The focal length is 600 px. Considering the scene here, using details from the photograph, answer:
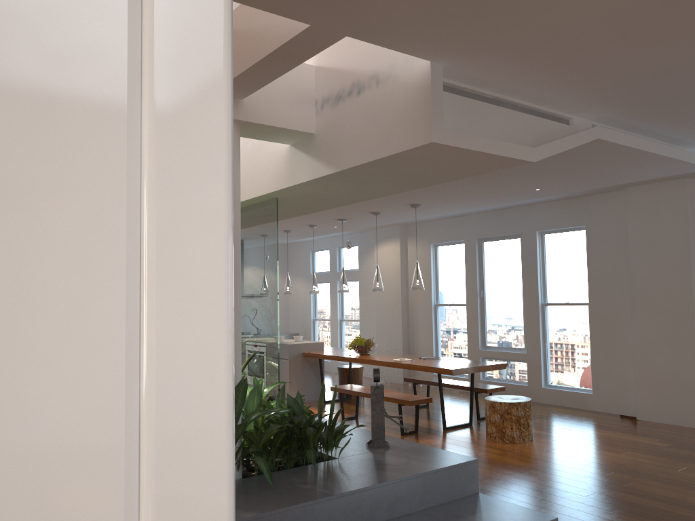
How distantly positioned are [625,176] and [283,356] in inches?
199

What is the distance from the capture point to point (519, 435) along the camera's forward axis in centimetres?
591

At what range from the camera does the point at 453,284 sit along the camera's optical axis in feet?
31.7

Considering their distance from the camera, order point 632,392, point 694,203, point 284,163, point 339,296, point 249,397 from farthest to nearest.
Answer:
point 339,296, point 632,392, point 694,203, point 284,163, point 249,397

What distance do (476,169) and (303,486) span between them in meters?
2.23

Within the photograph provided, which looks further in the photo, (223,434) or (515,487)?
(515,487)

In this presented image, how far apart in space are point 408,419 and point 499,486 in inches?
104

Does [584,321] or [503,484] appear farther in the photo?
[584,321]

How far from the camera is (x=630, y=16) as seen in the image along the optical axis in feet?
9.03

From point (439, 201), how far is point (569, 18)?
401 centimetres

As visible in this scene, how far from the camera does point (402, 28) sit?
2829mm

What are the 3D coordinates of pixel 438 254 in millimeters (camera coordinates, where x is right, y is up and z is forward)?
(1506, 106, 9933)

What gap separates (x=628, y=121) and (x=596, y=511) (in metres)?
2.75

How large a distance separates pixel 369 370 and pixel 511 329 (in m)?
3.31

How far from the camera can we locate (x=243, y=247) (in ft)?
17.3

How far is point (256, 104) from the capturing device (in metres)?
3.86

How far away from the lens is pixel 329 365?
12.2 metres

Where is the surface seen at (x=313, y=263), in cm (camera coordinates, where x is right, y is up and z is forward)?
(-72, -7, 1283)

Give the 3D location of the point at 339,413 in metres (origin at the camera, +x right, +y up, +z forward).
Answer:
(-0.06, -1.02, 4.03)

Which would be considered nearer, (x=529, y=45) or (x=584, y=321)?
(x=529, y=45)

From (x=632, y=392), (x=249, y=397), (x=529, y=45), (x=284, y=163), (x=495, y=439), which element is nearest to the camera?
(x=529, y=45)

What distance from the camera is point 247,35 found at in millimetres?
3299

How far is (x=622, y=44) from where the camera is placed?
10.0 feet
